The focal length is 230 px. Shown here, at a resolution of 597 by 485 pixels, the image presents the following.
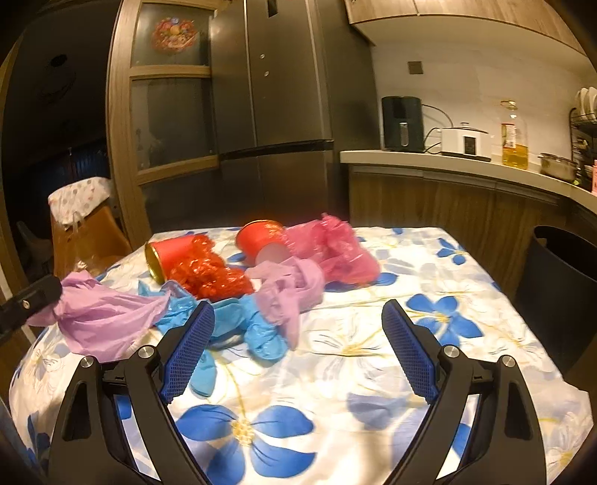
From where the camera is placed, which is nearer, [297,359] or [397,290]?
[297,359]

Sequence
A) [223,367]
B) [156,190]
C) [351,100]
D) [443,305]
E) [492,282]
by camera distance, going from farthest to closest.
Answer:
[156,190]
[351,100]
[492,282]
[443,305]
[223,367]

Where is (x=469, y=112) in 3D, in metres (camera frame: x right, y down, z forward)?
(0.952, -0.729, 0.846)

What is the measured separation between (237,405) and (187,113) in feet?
4.618

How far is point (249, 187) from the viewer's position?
1132mm

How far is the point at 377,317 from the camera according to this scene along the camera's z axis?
220 millimetres

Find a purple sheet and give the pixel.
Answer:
[101, 313]

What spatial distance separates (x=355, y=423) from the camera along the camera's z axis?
12.5 centimetres

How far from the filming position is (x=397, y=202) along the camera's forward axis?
0.836 meters

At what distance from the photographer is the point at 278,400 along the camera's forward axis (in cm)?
14.9

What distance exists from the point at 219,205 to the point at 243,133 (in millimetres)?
511

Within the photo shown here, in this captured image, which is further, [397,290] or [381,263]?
[381,263]

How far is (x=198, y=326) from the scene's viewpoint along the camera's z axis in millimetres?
92

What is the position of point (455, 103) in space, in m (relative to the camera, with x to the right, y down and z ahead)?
(0.883, -0.786, 0.878)

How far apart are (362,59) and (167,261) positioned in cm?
135.2

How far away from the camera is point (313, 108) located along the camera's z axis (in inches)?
29.80

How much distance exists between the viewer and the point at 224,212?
1.367m

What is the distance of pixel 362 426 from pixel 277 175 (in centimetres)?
98.3
